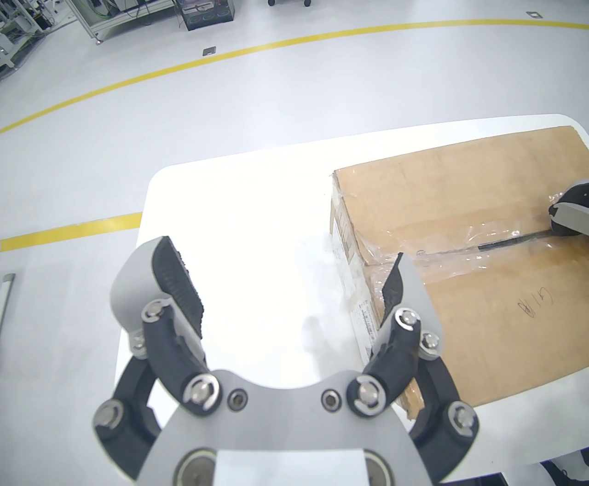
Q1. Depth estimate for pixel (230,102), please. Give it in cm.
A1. Seen from the camera, pixel (230,102) lies at a depth of 149.9 cm.

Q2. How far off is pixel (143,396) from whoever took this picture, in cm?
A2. Pixel (143,396) lies at roughly 7.6 cm from the camera.

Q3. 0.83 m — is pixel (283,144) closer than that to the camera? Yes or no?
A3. no

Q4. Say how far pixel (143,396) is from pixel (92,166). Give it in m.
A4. Taking depth into account, pixel (143,396) and pixel (92,166) are 1.962 m apart.

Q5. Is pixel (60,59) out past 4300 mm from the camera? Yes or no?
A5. no

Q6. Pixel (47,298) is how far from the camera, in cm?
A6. The depth of pixel (47,298) is 110.2 cm.

